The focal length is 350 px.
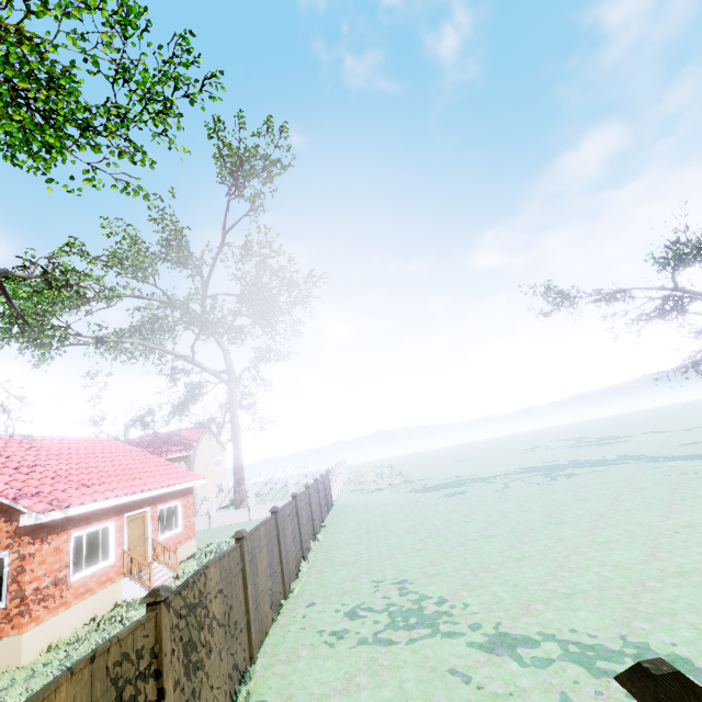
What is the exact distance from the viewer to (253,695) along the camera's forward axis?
20.8 ft

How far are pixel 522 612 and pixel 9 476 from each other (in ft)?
49.8

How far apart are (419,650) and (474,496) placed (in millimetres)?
14807

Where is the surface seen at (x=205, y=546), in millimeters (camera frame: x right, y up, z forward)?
(-8333, -11226, 20125)

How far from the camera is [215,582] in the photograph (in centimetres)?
647

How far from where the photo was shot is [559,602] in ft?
24.6

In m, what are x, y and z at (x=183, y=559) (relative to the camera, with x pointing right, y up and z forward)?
(-8.35, -10.43, 17.52)

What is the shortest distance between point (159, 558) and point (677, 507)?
2042 centimetres

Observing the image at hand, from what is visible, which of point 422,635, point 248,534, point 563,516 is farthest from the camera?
point 563,516

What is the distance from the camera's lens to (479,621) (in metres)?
7.37

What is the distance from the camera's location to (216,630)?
6.20m

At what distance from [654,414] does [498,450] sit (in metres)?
37.4

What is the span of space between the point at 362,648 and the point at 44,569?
974cm

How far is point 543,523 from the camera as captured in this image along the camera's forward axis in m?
13.0

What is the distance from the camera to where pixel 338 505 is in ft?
85.8

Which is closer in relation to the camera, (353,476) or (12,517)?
(12,517)

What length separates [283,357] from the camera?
49.3m

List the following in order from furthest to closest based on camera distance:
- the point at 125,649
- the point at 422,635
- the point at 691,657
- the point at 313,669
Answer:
the point at 422,635 → the point at 313,669 → the point at 691,657 → the point at 125,649

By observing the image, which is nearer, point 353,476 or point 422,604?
point 422,604

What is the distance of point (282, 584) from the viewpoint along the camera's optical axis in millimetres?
10516

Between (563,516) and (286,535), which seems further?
(563,516)

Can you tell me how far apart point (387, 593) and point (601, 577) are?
5202mm

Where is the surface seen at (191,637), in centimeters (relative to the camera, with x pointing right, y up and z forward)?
(-246, -442, 541)
